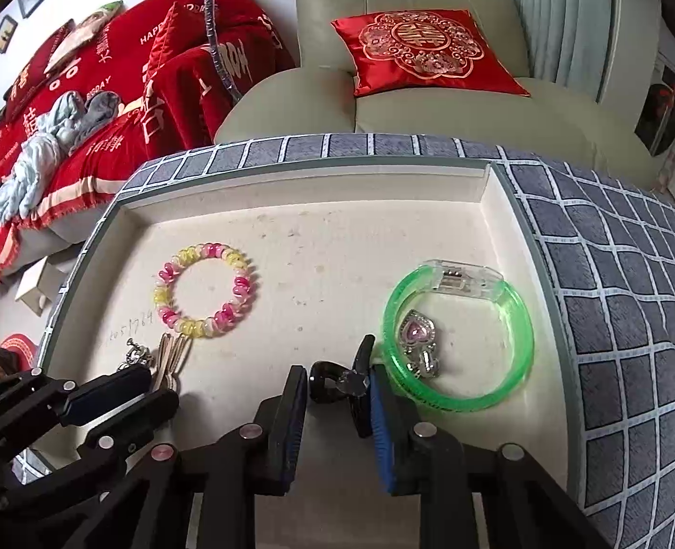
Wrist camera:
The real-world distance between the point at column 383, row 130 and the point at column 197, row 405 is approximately 465 millimeters.
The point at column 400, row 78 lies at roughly 527 millimeters from the camera.
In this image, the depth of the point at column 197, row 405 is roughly 126 millimeters.
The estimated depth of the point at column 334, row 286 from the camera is 158 millimeters.
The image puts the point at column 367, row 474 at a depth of 103 millimeters.
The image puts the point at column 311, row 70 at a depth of 606 millimeters.
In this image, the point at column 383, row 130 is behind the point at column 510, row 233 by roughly 304 millimeters.
